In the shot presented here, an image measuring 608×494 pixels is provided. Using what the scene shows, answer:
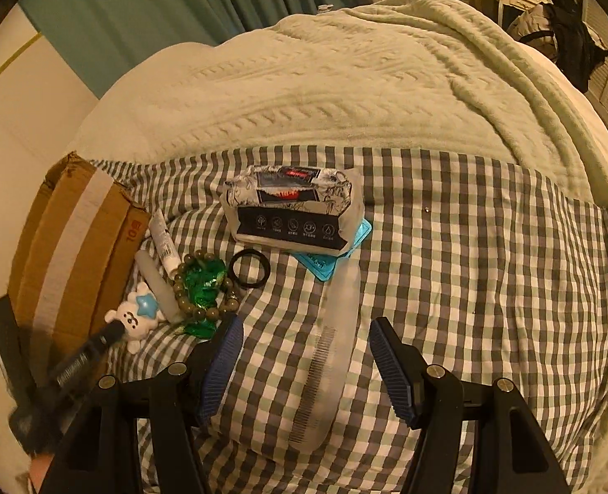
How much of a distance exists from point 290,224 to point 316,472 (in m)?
0.208

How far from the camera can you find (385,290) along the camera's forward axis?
0.197 meters

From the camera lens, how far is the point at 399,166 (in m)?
0.213

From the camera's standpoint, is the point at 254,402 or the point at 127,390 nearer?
the point at 127,390

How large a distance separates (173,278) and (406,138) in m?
0.271

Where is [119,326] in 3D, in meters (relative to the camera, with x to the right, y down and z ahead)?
(-0.171, 0.072, 0.183)

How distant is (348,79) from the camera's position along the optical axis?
11.21 inches

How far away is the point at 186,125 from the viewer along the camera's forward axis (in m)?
0.318

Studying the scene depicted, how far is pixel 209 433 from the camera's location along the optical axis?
0.586 feet

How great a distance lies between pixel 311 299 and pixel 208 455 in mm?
178

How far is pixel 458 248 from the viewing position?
0.194 metres

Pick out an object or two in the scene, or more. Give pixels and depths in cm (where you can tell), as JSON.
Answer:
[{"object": "teal packet", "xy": [328, 261], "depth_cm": 22.1}, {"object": "checked cloth", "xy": [452, 265], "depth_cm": 19.0}, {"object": "cream knitted blanket", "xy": [348, 83], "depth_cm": 27.0}, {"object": "white bear toy", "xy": [135, 313], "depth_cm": 21.5}, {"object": "tissue pack", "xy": [295, 211], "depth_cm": 20.3}, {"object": "black ring", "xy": [249, 268]}]

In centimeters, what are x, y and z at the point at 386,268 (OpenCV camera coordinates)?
(6.8, 1.8, 20.4)

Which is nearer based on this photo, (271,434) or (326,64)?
(271,434)

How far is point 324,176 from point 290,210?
3.9 cm

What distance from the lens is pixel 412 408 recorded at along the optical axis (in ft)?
0.212

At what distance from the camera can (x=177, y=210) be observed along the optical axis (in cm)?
28.3

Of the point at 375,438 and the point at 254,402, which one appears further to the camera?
the point at 254,402
